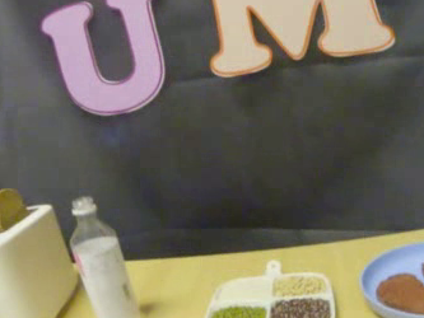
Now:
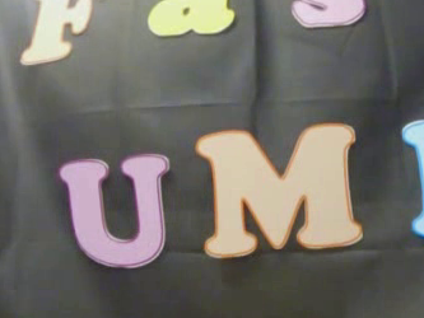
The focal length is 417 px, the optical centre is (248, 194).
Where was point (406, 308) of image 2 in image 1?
out of view
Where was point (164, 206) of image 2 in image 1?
[159, 32]
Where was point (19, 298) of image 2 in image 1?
[14, 175]
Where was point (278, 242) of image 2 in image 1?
[296, 51]
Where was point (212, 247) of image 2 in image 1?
[219, 65]
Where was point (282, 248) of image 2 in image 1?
[302, 59]
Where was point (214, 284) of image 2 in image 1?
[228, 114]
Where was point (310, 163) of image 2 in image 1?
out of view
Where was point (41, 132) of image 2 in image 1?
out of view
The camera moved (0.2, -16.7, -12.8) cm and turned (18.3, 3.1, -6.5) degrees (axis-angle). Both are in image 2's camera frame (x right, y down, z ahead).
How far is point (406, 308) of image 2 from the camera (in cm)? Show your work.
Same point in image 1: out of view, so can't triangulate
Depth by eye ≈ 88.0 cm
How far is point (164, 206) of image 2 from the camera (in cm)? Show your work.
Same point in image 1: (159, 32)
Lens distortion: too large to triangulate
Depth by eye ≈ 100.7 cm
